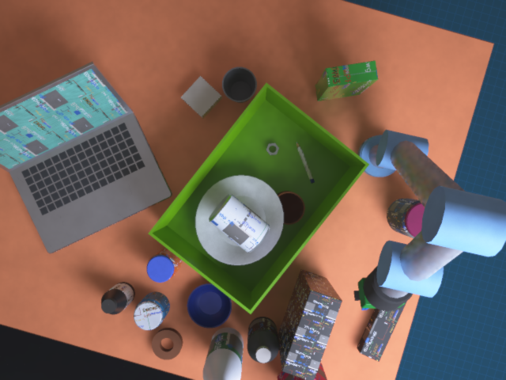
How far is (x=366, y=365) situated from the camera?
1.19 m

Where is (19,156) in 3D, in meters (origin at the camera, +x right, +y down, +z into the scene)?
(-0.522, -0.075, 1.142)

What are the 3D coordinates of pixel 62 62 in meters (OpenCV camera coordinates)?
(-0.441, -0.293, 1.181)

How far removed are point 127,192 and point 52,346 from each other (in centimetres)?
59.8

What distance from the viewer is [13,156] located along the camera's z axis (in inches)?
44.60

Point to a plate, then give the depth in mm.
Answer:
[253, 199], 1125 mm

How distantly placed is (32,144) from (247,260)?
0.54m

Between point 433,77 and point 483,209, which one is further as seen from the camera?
point 433,77

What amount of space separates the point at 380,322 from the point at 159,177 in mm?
599

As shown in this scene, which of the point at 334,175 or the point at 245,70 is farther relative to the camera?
the point at 334,175

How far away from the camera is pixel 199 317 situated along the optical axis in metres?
1.18

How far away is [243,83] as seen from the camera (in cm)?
117.5

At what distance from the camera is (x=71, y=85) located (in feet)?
3.33

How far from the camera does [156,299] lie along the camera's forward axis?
1.12 m

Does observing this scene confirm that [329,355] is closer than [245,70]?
No

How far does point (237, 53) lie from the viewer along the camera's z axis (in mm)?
1177

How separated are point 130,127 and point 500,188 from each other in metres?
1.40

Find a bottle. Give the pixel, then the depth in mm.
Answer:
[118, 298], 1093 mm

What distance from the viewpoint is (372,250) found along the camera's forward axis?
46.65 inches
